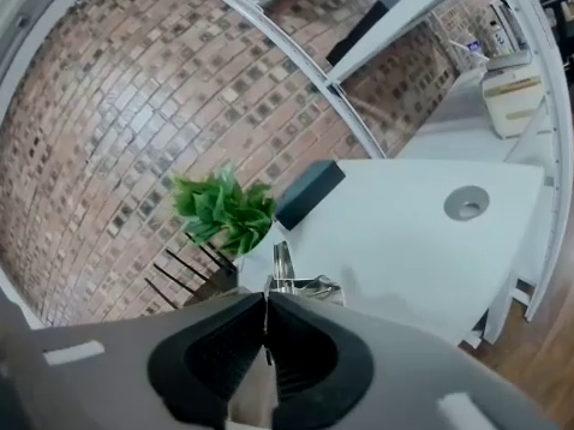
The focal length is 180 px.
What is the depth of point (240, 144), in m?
0.615
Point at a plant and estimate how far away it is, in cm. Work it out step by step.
Location: (223, 210)
Edges: (173, 191), (271, 227)
Span in the image = sqrt((271 - 173)^2 + (227 - 191)^2) = 104 px
Real span: about 20.2 cm
Distance = focal length * real span / span in the image = 180 * 20.2 / 104 = 35.0 cm
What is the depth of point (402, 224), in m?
0.246
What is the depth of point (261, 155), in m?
0.631
